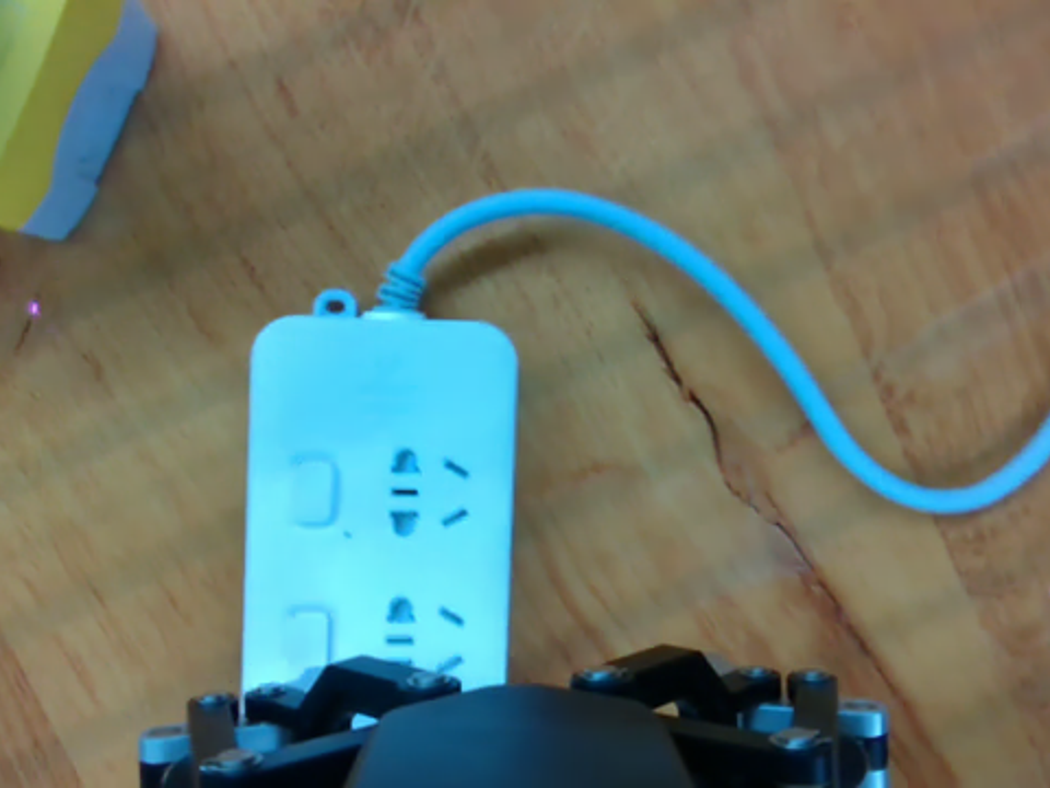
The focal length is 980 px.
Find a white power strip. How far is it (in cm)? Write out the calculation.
Position in the image: (386, 390)
Edge pixels: (247, 489), (511, 499)
Size in pixels = sqrt((511 - 247)**2 + (499 - 489)**2) = 264 px
True size ~ 7.4 cm
Distance = focal length * true size / size in pixels = 980 * 7.4 / 264 = 27.5 cm
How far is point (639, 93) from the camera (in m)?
0.306
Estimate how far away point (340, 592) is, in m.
0.278
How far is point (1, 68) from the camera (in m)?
0.227
